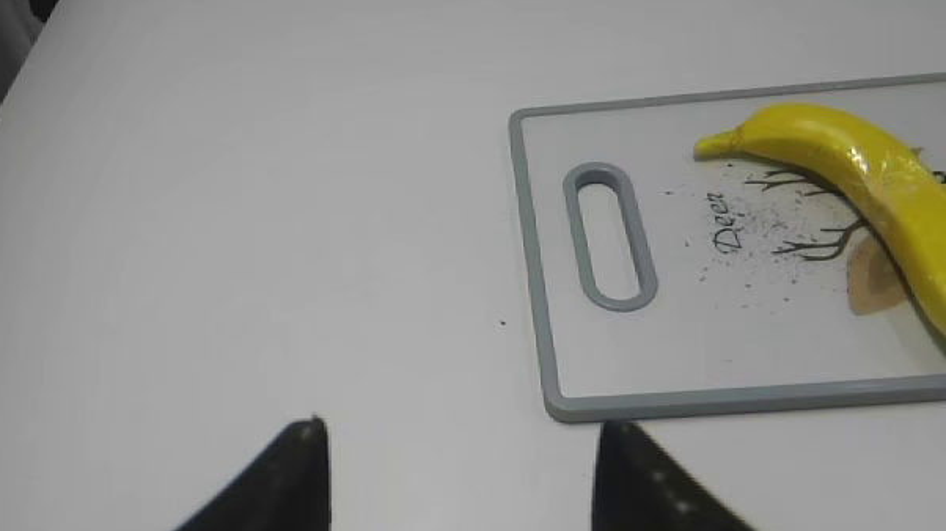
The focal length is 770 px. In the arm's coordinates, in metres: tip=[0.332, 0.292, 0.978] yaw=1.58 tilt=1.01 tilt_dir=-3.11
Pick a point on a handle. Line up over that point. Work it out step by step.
Handle: at (588, 175)
Spot straight below the gripper: below the image
Gap right in the image ≈ 0.075 m
Gap up in the image ≈ 0.286 m
Image right, in the arm's axes = (cos(yaw), sin(yaw)) = (cos(1.58), sin(1.58)) = (-0.009, 1.000)
Image up, in the arm's axes = (-sin(yaw), cos(yaw)) = (-1.000, -0.009)
Move = gap right × image right + gap up × image up = 0.075 × (-0.009, 1.000) + 0.286 × (-1.000, -0.009) = (-0.287, 0.072) m
Target = tip + move = (0.332, 0.292) + (-0.287, 0.072) = (0.045, 0.364) m
Distance to move = √((-0.287)² + 0.072²) = 0.296 m
Lined up before moving (within 0.02 m)? 0.296 ≥ 0.02, so no
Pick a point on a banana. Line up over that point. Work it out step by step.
Banana: at (880, 175)
Spot straight below the gripper: below the image
Gap right in the image ≈ 0.221 m
Gap up in the image ≈ 0.248 m
Image right, in the arm's axes = (cos(yaw), sin(yaw)) = (cos(1.58), sin(1.58)) = (-0.009, 1.000)
Image up, in the arm's axes = (-sin(yaw), cos(yaw)) = (-1.000, -0.009)
Move = gap right × image right + gap up × image up = 0.221 × (-0.009, 1.000) + 0.248 × (-1.000, -0.009) = (-0.250, 0.219) m
Target = tip + move = (0.332, 0.292) + (-0.250, 0.219) = (0.082, 0.511) m
Distance to move = √((-0.250)² + 0.219²) = 0.332 m
Lined up before moving (within 0.02 m)? 0.332 ≥ 0.02, so no
